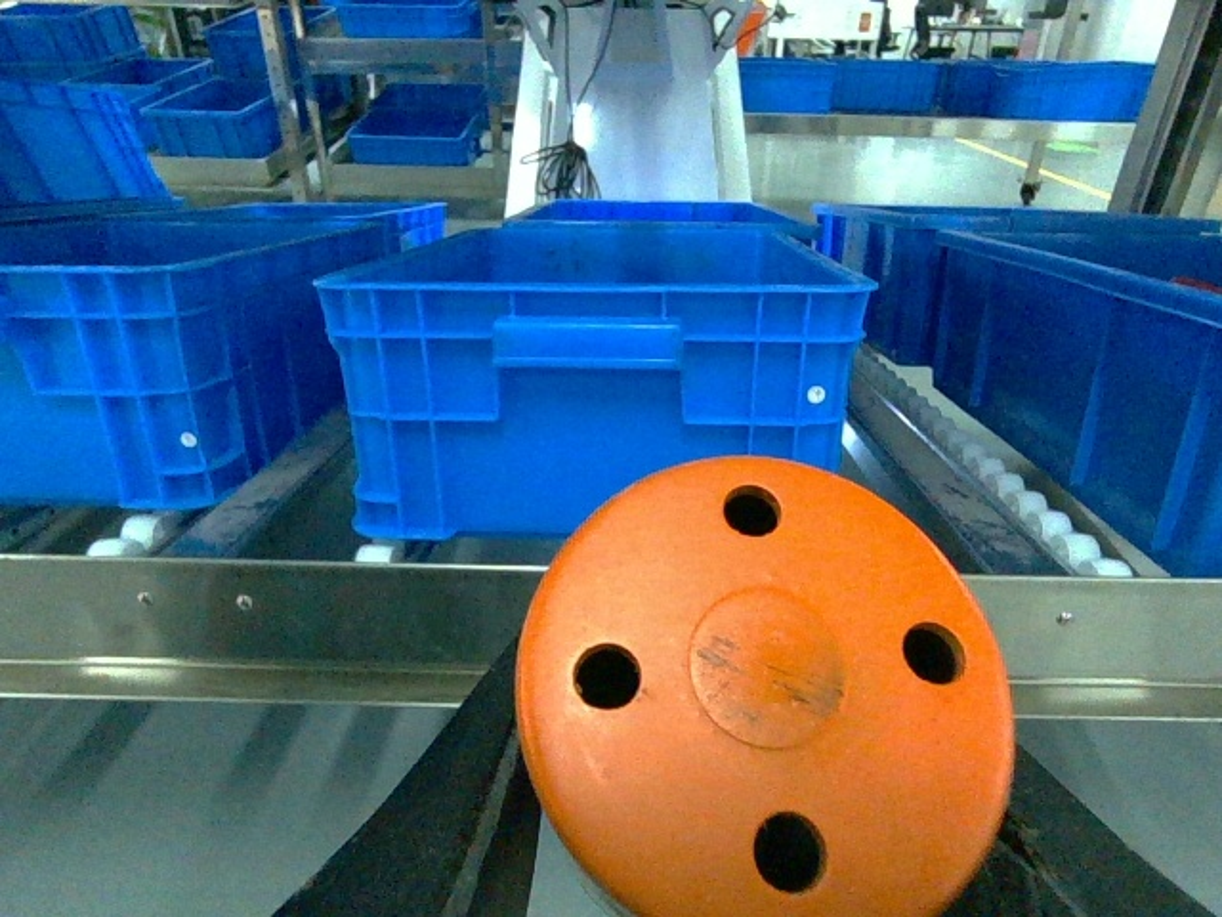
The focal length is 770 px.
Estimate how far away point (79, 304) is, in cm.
45.0
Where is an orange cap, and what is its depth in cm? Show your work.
Location: (766, 717)
Endpoints: (518, 687), (1007, 687)
Apparent size = 1007 - 518 = 489 px
True size ≈ 4.3 cm
Depth = focal length * true size / apparent size = 770 * 4.3 / 489 = 6.8 cm
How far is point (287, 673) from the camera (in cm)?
45.0
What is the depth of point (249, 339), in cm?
54.1
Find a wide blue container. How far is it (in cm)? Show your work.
Location: (537, 363)
Endpoints: (351, 409), (860, 328)
Apparent size = sqrt((860 - 351)^2 + (409 - 328)^2) = 515 px
True size ≈ 29.7 cm
Depth = focal length * true size / apparent size = 770 * 29.7 / 515 = 44.4 cm
